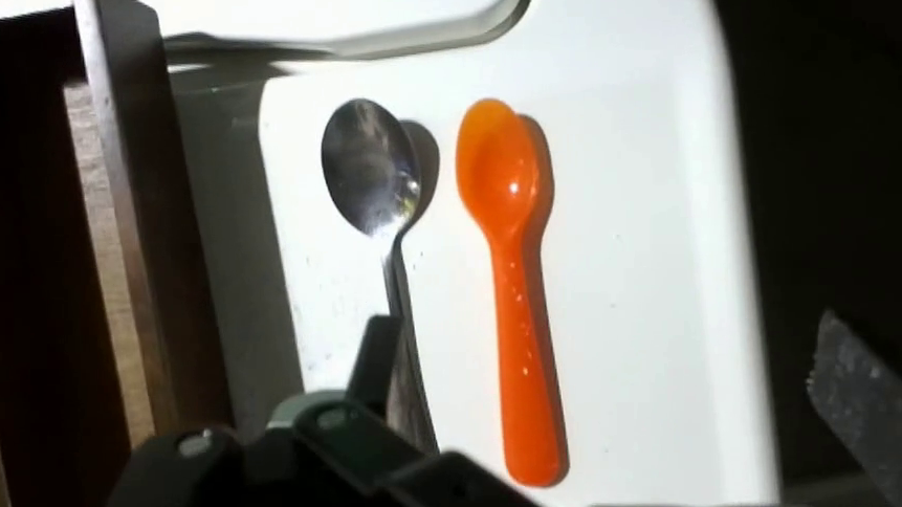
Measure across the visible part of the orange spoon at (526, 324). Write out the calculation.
True size ≈ 16.1 cm
Edge pixels: (488, 99), (554, 482)
Size in pixels = √((554 - 488)² + (482 - 99)²) = 389 px
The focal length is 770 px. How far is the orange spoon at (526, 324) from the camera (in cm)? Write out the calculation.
Distance from the camera = focal length × true size / size in pixels = 770 × 16.1 / 389 = 31.9 cm
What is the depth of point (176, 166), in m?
0.315
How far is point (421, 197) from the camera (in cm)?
32.1
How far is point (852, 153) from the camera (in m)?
1.204
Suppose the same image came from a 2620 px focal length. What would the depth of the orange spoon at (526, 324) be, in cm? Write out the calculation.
Distance from the camera = focal length × true size / size in pixels = 2620 × 16.1 / 389 = 108.4 cm
